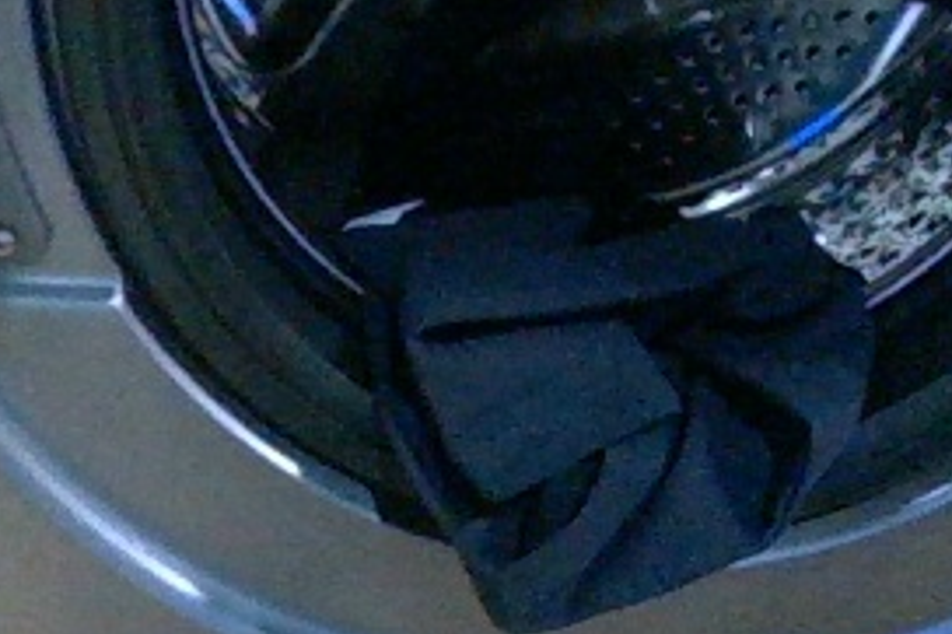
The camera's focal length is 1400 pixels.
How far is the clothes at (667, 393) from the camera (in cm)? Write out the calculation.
True span ≈ 17.0 cm
Opposite edges: (388, 432), (870, 366)
Span in the image = √((870 − 388)² + (432 − 366)²) = 486 px
Depth = focal length × true span / span in the image = 1400 × 17.0 / 486 = 49.0 cm
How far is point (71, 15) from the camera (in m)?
0.400
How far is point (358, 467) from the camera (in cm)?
49.6
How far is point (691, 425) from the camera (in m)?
0.476
